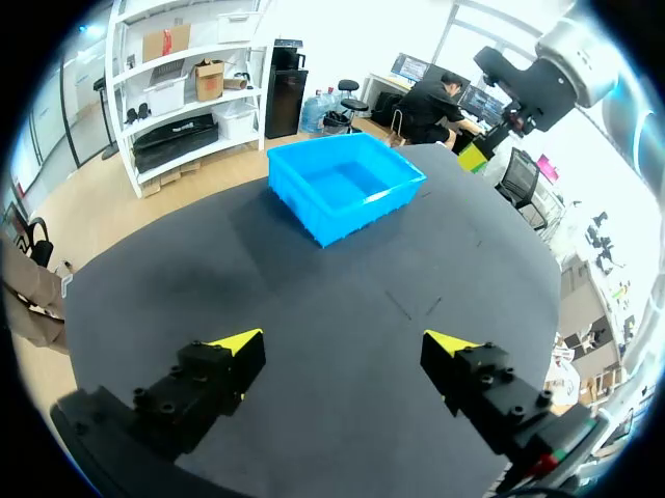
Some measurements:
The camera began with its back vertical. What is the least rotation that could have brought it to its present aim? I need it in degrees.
52

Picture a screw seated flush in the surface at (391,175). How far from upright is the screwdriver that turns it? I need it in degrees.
88

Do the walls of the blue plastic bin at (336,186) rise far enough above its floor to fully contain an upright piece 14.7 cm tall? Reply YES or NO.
NO

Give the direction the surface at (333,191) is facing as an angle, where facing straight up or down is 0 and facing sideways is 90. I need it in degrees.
2

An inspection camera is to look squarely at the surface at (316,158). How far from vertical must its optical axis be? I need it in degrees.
85

